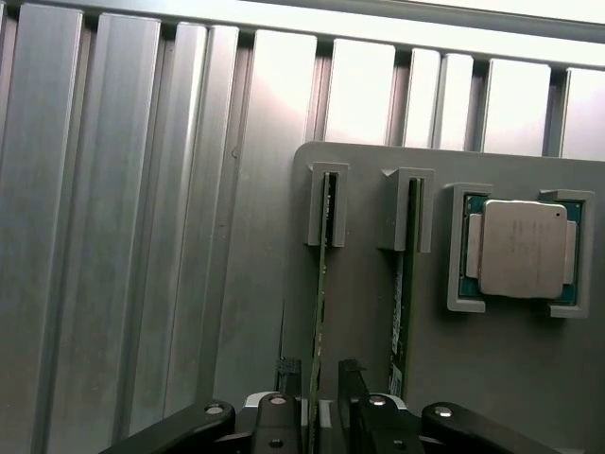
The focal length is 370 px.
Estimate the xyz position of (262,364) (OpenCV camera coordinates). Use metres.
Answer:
(-0.019, 0.065, 0.181)

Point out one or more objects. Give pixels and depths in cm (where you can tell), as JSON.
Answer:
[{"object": "gray holder", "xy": [491, 378], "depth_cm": 17.7}, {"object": "ram", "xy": [323, 275]}, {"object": "CPU", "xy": [524, 248], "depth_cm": 16.4}]

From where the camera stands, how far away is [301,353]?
0.18 metres

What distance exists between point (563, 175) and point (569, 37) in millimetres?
73

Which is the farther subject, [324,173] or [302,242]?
[302,242]

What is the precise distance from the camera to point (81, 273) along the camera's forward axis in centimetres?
18.3

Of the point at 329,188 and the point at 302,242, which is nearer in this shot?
the point at 329,188

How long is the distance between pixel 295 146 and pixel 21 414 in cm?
18.9

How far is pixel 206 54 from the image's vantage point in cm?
18.5

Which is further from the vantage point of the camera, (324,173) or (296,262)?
(296,262)

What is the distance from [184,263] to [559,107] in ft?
0.67

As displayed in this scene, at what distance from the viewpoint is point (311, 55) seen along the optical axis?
0.18 m

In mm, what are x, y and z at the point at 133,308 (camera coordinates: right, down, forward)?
(-83, 38, 183)

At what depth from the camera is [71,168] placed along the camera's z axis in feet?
0.60

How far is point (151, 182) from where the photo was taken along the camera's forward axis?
0.602ft

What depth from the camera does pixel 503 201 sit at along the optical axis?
16.5cm

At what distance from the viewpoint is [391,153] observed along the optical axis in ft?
0.59

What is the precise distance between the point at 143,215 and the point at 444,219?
146mm
